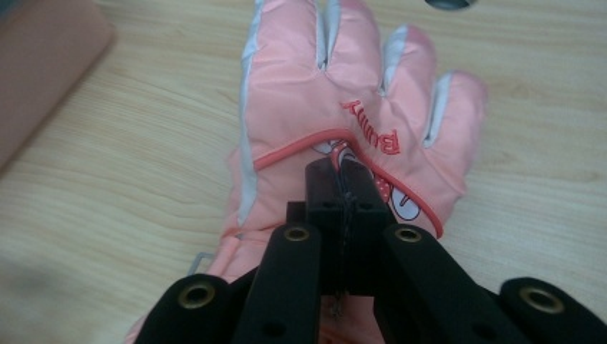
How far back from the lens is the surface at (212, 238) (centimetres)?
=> 20.2 cm or so.
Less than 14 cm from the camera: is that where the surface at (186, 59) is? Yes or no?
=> No.
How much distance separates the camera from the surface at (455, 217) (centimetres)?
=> It's about 19.1 cm away.
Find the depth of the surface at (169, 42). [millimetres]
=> The surface at (169, 42) sits about 298 mm away.
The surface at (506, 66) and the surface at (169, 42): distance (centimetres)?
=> Looks like 29.5 cm.
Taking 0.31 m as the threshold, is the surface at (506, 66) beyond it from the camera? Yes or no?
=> No.
